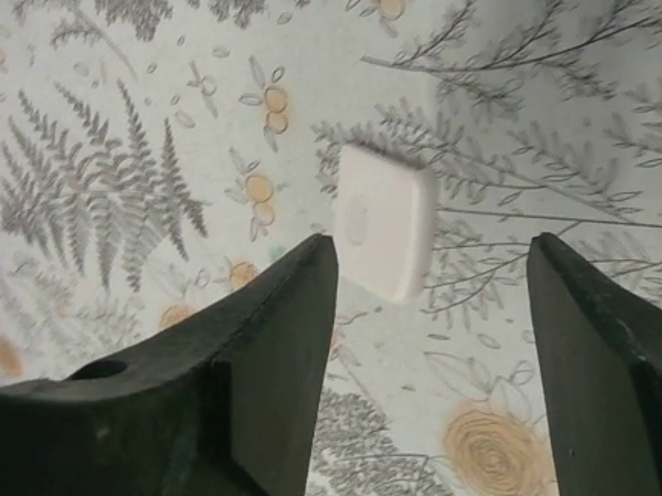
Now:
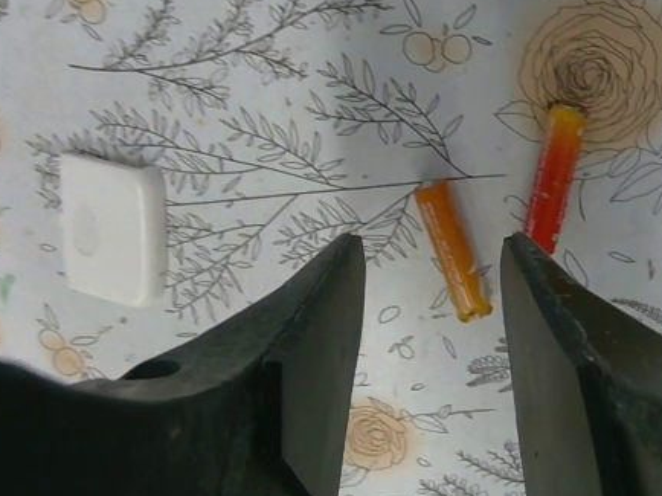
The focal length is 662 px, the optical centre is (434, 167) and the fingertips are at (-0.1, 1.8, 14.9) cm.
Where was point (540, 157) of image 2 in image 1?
out of view
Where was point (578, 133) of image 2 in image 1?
out of view
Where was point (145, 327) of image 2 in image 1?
[398, 320]
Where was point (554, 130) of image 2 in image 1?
out of view
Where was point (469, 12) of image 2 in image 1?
out of view
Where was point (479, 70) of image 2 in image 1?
out of view
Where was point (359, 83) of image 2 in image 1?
out of view
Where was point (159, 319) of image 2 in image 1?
[413, 317]
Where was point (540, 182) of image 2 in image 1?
out of view
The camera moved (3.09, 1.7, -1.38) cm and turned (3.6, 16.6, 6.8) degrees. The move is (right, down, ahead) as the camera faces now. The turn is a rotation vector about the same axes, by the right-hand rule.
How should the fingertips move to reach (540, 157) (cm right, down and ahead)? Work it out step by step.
Match in image 1: out of view, so can't triangulate
Estimated depth ≈ 18.1 cm
Right of the camera = (x − centre x) × depth / focal length = (540 − 434) × 18.1 / 662 = 2.9 cm
Down from the camera = (y − centre y) × depth / focal length = (157 − 167) × 18.1 / 662 = -0.3 cm
From the fingertips = (right, down, depth) − fingertips = (2.9, -0.3, 18.1) − (-0.1, 1.8, 14.9) = (3.0, -2.1, 3.2) cm
Between the fingers? no
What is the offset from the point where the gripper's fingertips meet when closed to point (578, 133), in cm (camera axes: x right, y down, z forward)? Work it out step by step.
Match in image 1: out of view, so can't triangulate
Estimated depth ≈ 17.6 cm
Right of the camera = (x − centre x) × depth / focal length = (578 − 434) × 17.6 / 662 = 3.8 cm
Down from the camera = (y − centre y) × depth / focal length = (133 − 167) × 17.6 / 662 = -0.9 cm
From the fingertips = (right, down, depth) − fingertips = (3.8, -0.9, 17.6) − (-0.1, 1.8, 14.9) = (3.9, -2.7, 2.7) cm
Between the fingers? no
